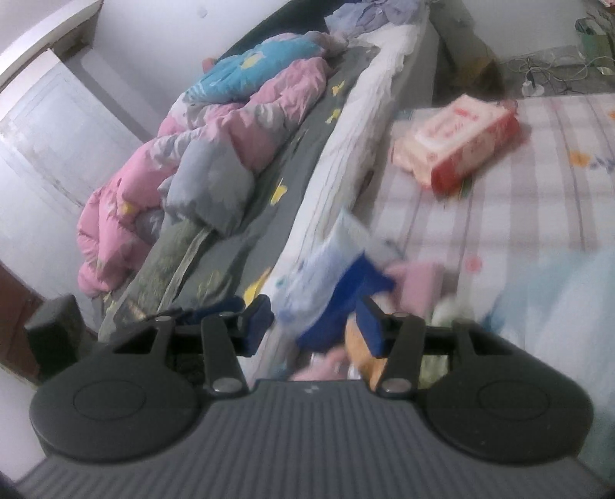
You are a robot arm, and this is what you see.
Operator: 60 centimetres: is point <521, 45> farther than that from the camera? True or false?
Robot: True.
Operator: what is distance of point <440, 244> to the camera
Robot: 33.4 centimetres.
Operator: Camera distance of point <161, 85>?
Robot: 272.4 centimetres.
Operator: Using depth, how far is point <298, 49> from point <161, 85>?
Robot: 273.2 centimetres.
